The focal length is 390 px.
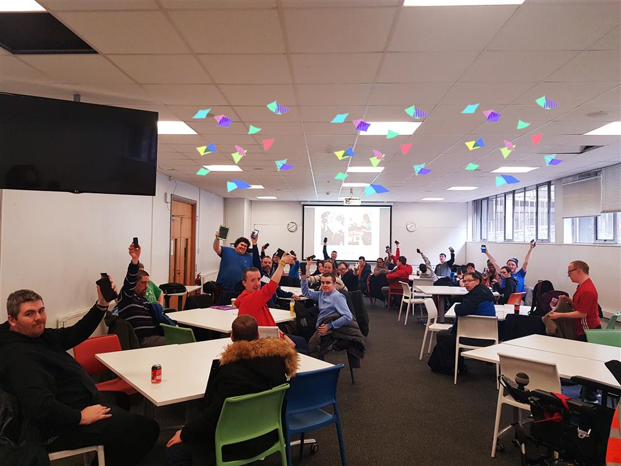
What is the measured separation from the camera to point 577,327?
13.8 ft

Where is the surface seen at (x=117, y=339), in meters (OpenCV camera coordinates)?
(-1.67, 0.92, 3.41)

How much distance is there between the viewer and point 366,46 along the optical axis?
9.04 ft

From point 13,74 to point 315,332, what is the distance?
3.94 meters

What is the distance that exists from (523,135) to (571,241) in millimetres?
4525

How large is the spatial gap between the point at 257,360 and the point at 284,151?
14.0 ft

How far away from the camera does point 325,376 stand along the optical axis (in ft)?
8.52

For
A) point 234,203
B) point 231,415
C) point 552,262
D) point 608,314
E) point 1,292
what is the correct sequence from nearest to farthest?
point 231,415 < point 1,292 < point 608,314 < point 552,262 < point 234,203

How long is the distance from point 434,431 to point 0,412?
3.12m

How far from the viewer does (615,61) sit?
2.94 m

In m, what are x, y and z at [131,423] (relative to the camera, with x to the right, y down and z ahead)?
(-1.13, 1.21, 2.49)

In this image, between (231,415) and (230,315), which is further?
(230,315)

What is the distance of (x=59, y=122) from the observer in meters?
3.01

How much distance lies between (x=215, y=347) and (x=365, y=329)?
7.73 feet

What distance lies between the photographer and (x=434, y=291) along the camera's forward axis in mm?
7145

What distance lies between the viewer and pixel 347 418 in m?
3.64

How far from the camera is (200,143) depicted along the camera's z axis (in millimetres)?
5586

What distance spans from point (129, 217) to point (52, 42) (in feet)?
13.4

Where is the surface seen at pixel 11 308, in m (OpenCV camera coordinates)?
(-1.77, 0.45, 2.32)

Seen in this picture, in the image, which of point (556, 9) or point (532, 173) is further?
point (532, 173)

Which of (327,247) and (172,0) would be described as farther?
(327,247)

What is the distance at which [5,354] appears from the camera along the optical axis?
7.18 ft

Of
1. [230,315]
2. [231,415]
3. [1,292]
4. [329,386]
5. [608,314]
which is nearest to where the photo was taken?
[231,415]
